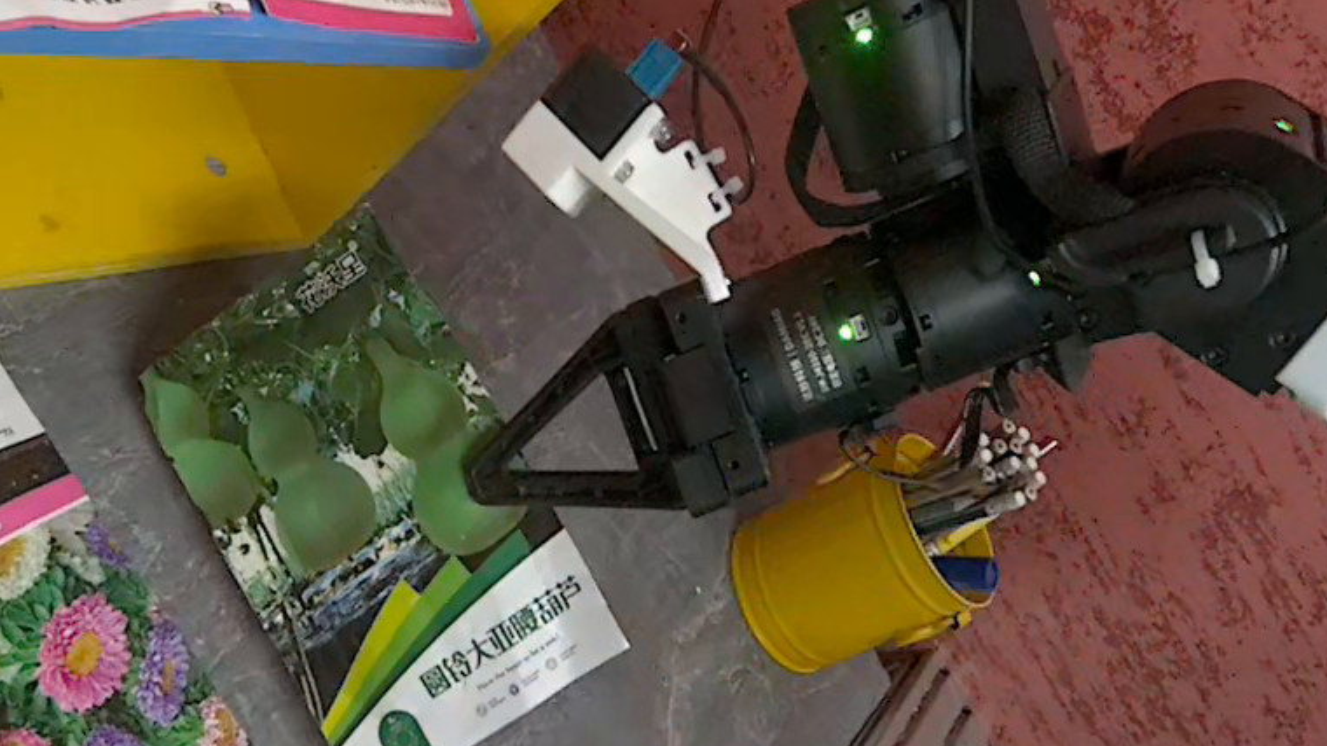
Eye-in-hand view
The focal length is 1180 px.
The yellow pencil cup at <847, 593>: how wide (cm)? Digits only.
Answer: 10.8
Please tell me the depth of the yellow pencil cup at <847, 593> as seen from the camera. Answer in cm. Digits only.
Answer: 63.6
